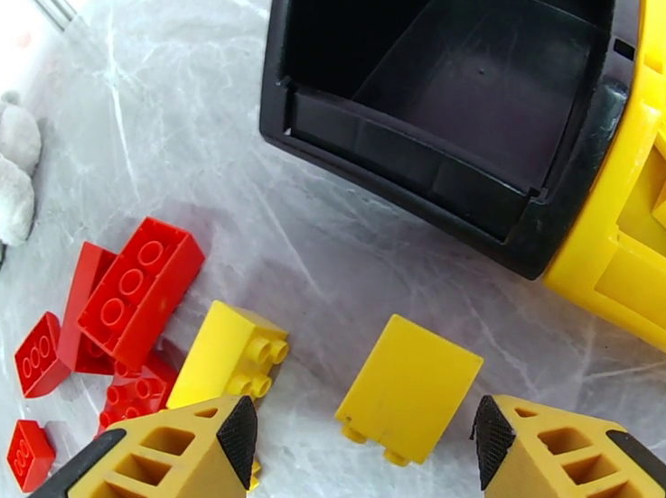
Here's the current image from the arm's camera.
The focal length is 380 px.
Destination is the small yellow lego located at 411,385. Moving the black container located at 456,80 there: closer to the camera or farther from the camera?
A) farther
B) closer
B) closer
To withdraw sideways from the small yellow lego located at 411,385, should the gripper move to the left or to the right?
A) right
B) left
B) left
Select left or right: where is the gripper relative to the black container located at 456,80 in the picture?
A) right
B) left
B) left
